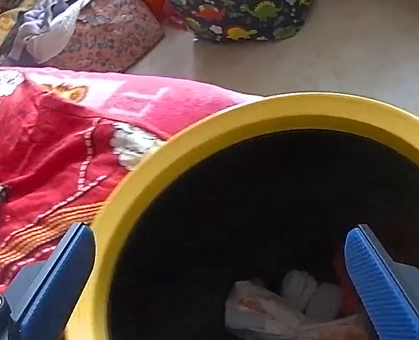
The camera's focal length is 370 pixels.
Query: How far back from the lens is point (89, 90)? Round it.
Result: 45 centimetres
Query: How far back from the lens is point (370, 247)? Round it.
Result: 10 centimetres
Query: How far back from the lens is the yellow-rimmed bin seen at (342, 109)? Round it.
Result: 25 centimetres
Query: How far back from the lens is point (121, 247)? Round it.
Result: 26 centimetres
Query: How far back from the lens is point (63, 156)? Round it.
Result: 36 centimetres
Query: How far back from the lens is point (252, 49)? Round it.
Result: 126 centimetres
